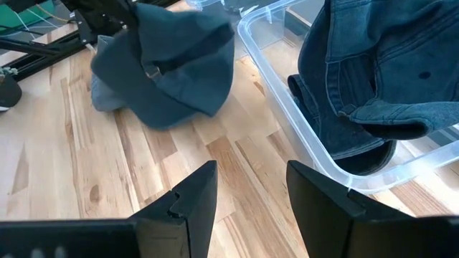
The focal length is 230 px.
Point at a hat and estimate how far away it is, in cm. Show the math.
Position in the image: (163, 64)
Endpoints: (131, 28), (223, 102)
Apparent size = √((223 − 131)² + (102 − 28)²) = 118 px
True size ≈ 17.5 cm
Distance = focal length × true size / apparent size = 230 × 17.5 / 118 = 34.1 cm
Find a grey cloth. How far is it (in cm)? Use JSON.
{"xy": [107, 101], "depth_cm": 43.2}
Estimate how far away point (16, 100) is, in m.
0.556
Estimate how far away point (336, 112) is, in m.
0.273
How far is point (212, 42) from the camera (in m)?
0.347
